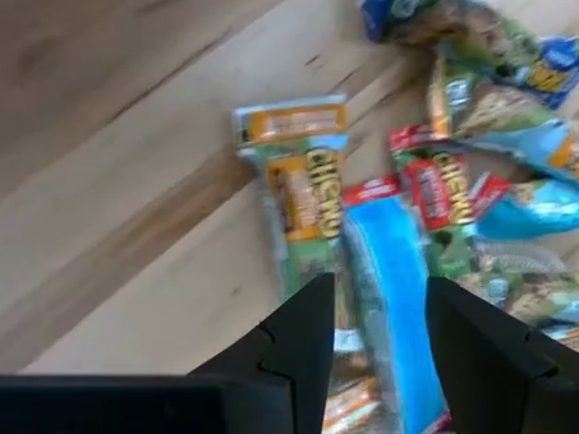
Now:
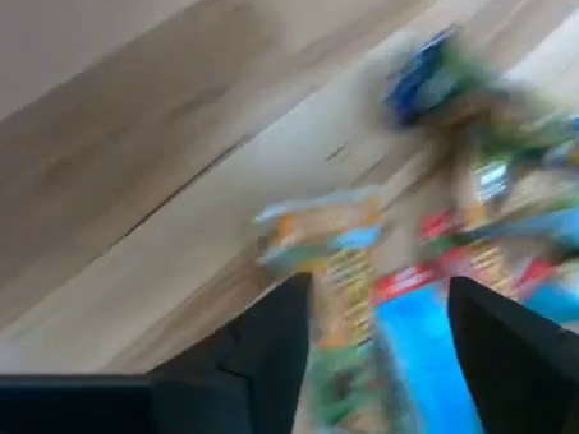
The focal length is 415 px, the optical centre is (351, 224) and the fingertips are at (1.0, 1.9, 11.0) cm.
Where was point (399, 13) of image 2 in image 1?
out of view
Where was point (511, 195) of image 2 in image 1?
[476, 112]
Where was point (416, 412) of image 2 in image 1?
[380, 308]
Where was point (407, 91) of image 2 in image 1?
out of view
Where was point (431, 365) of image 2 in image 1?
[394, 263]
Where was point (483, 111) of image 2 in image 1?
[455, 25]
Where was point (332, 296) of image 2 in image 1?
[303, 193]
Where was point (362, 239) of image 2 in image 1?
[332, 144]
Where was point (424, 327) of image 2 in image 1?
[390, 231]
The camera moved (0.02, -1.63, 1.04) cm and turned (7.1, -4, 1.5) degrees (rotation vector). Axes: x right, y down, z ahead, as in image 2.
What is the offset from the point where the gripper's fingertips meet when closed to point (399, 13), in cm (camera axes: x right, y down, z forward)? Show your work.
Same point in image 1: out of view, so can't triangulate
Depth ≈ 16.4 cm
Right of the camera = (x − centre x) × depth ÷ focal length = (399 − 351) × 16.4 ÷ 415 = 1.9 cm
Down from the camera = (y − centre y) × depth ÷ focal length = (13 − 224) × 16.4 ÷ 415 = -8.3 cm
Offset = (right, down, depth) − fingertips = (1.9, -8.3, 16.4) − (1.0, 1.9, 11.0) = (0.9, -10.2, 5.4) cm
Would the fingertips close on that exact spot? no
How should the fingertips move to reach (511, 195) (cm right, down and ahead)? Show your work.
Same point in image 1: (476, 112)
Lens distortion: small
With the camera's turn undone = (476, 112) rotated by (-7.1, 4, -1.5) degrees = (502, 160)
Shift in y = 160 − 195 = -35 px
Pixels from centre = 160 − 224 = -64 px
Depth = (focal length × move down − pixels from centre × move ahead) ÷ shift = (415 × (-1.63) − (-64) × 1.04) ÷ (-35) = (-676.45 − (-66.56)) ÷ (-35) = -609.89 ÷ (-35) = 17.4 cm
Right of the camera = (x − centre x) × depth ÷ focal length = (511 − 351) × 17.4 ÷ 415 = 6.7 cm
Down from the camera = (y − centre y) × depth ÷ focal length = (195 − 224) × 17.4 ÷ 415 = -1.2 cm
Offset = (right, down, depth) − fingertips = (6.7, -1.2, 17.4) − (1.0, 1.9, 11.0) = (5.7, -3.1, 6.4) cm
Would the fingertips close on that exact spot? no
